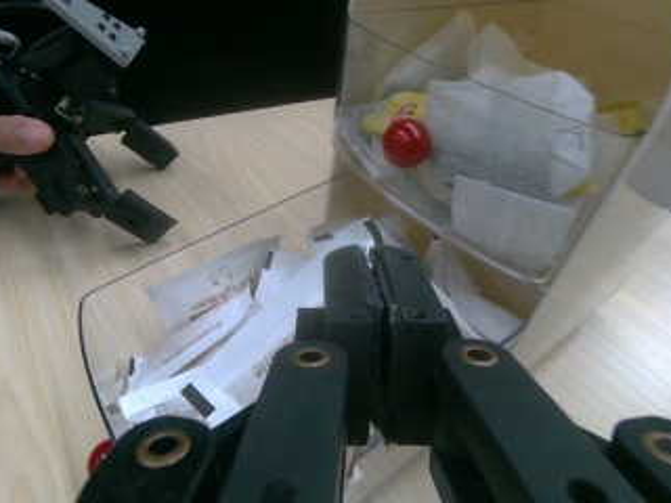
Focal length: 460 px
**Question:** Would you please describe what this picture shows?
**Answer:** A black gripper is in front of clear bins filled with small packets on a light wooden surface, with another black gripper and part of a person's hand at the left.

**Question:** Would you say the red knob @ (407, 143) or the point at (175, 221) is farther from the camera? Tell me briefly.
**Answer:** The point at (175, 221) lies farther out.

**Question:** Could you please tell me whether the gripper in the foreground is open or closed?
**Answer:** The gripper in the foreground looks closed, with its jaws together.

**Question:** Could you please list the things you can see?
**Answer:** I can see clear bins, white printed packets, yellow and white packets, shiny red balls or knobs, black grippers, part of a hand and a light wooden surface.

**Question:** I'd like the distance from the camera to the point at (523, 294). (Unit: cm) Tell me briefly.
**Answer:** I'd say 19.9 centimeters.

